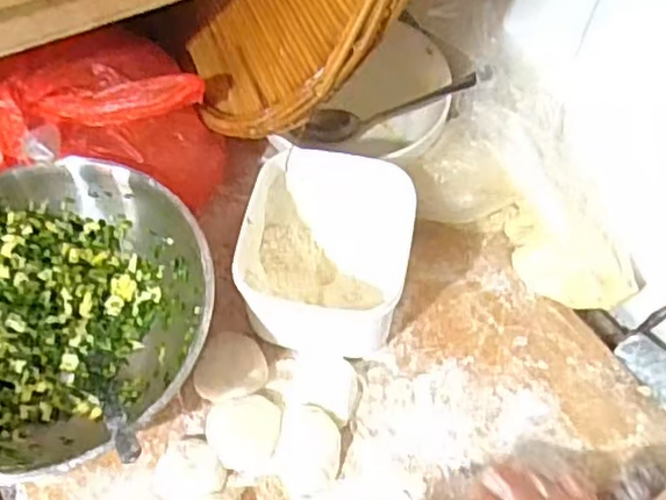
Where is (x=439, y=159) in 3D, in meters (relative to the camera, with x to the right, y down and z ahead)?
(0.080, -0.067, 0.541)

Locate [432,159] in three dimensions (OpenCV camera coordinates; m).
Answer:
(0.075, -0.068, 0.545)

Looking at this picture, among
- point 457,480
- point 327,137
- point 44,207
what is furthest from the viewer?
point 327,137

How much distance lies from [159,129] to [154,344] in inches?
6.21

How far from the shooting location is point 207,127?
560 mm

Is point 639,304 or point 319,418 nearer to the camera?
point 319,418

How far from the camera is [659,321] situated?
532 millimetres

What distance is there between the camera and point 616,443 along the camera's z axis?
1.643ft

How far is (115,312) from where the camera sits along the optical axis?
21.23 inches

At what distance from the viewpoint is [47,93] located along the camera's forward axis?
518 mm

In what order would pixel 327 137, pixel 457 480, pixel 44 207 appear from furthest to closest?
pixel 327 137, pixel 44 207, pixel 457 480

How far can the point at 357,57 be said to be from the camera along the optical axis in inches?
16.02

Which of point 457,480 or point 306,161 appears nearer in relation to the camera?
point 457,480

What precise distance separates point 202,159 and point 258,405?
19.8 cm

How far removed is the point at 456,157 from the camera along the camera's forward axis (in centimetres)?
53.3

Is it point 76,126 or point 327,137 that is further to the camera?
point 327,137

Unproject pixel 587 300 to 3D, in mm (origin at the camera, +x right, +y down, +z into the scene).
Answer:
(187, 37, 531)

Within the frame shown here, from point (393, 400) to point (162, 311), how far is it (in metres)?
0.182

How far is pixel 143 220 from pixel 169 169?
4.3 cm

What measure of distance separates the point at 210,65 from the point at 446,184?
0.207m

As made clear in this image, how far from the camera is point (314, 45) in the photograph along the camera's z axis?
0.443 metres

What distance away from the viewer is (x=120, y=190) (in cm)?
47.0

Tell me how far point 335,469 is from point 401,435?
0.174 ft
